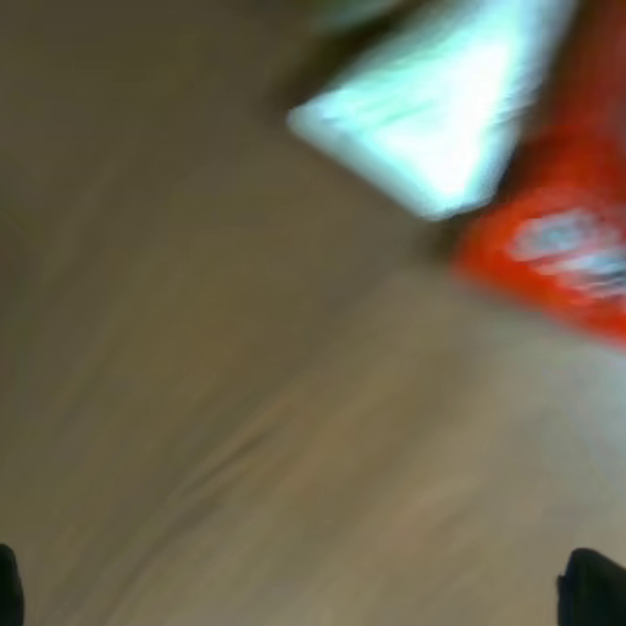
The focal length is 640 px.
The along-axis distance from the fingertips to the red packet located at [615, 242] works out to 0.18 m.
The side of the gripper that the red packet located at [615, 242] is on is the right.
